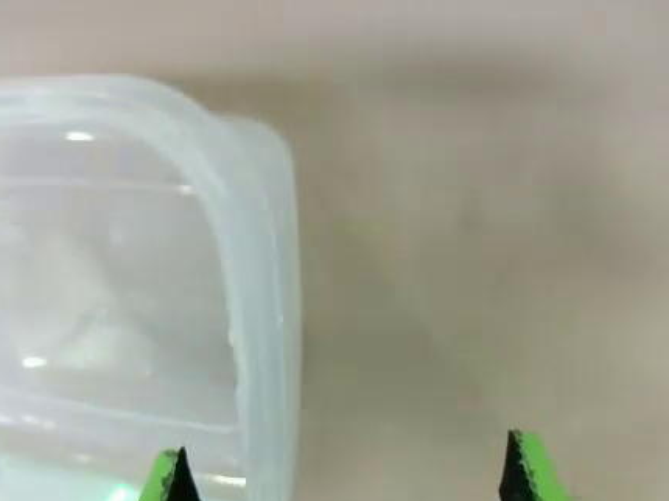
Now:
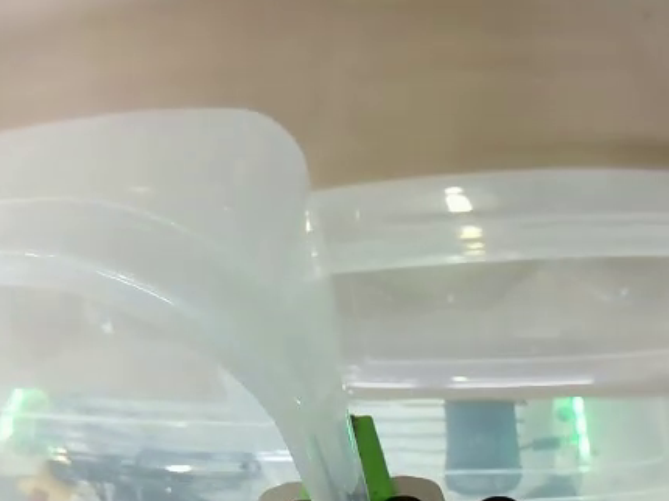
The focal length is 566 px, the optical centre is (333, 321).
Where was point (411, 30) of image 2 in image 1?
out of view
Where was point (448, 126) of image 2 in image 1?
out of view
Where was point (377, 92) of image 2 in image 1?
out of view
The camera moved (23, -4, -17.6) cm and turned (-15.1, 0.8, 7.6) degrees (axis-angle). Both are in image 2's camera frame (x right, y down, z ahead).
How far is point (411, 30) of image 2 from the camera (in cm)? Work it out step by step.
Same point in image 1: out of view, so can't triangulate
Depth by eye ≈ 23.8 cm
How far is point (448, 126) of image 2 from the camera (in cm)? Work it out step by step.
Same point in image 1: out of view, so can't triangulate
Depth by eye ≈ 26.8 cm
